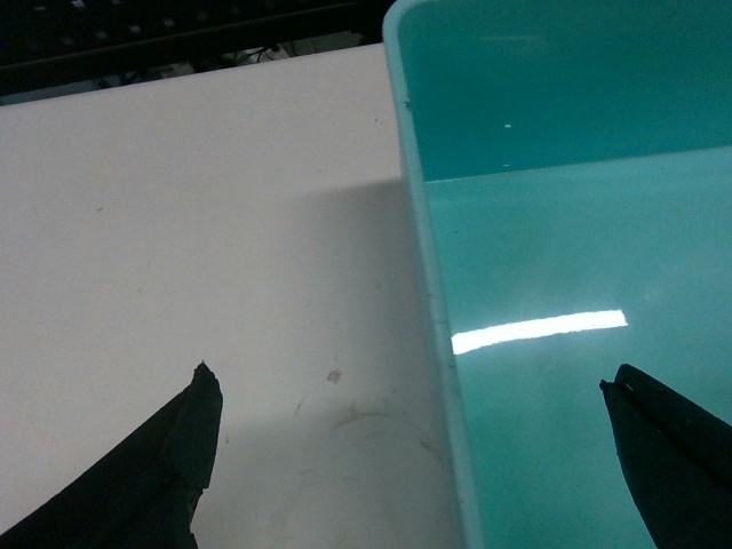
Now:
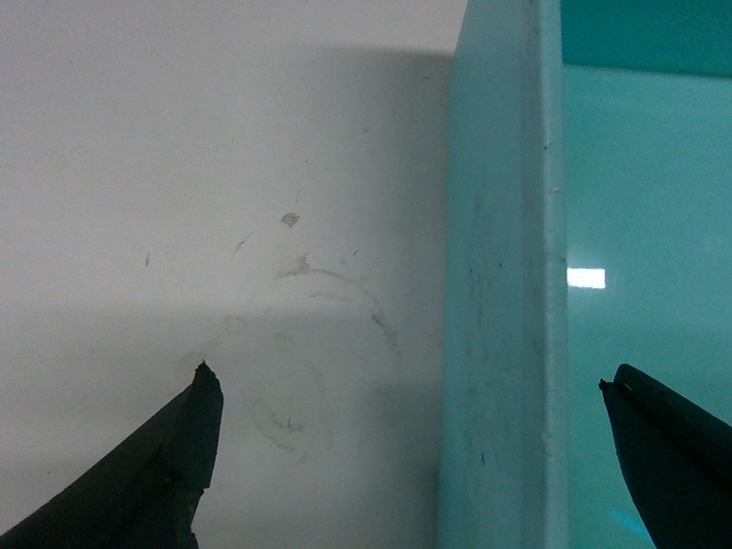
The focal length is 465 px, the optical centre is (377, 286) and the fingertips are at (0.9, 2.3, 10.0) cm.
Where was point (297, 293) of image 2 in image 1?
[354, 438]
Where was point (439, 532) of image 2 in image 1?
out of view
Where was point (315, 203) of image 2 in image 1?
[351, 357]
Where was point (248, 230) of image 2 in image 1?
[303, 393]
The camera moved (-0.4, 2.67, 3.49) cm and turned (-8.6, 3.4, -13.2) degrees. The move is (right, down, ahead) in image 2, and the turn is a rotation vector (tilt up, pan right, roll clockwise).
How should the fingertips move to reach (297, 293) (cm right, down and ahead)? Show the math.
Same point in image 1: (354, 438)
Lens distortion: small
Corrected for the turn = (354, 438) rotated by (8.6, -3.4, 13.2) degrees = (302, 353)
Disparity in y = 353 - 293 = 60 px
Pixels from centre = 353 - 286 = 67 px
Depth = (focal length * move down - pixels from centre * move ahead) / disparity = (465 * 2.67 - 67 * 3.49) / 60 = (1241.55 - 233.83) / 60 = 1007.72 / 60 = 16.8 cm
Right of the camera = (x - centre x) * depth / focal length = (297 - 377) * 16.8 / 465 = -2.9 cm
Down from the camera = (y - centre y) * depth / focal length = (293 - 286) * 16.8 / 465 = 0.3 cm
From the fingertips = (right, down, depth) - fingertips = (-2.9, 0.3, 16.8) - (0.9, 2.3, 10.0) = (-3.8, -2.0, 6.8) cm
Is that point where the fingertips would close? no
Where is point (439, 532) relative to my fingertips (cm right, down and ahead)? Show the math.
Same point in image 1: out of view, so can't triangulate
Depth ≈ 14.6 cm
Right of the camera = (x - centre x) * depth / focal length = (439 - 377) * 14.6 / 465 = 1.9 cm
Down from the camera = (y - centre y) * depth / focal length = (532 - 286) * 14.6 / 465 = 7.7 cm
From the fingertips = (right, down, depth) - fingertips = (1.9, 7.7, 14.6) - (0.9, 2.3, 10.0) = (1.0, 5.4, 4.6) cm
Is that point where the fingertips would close? no
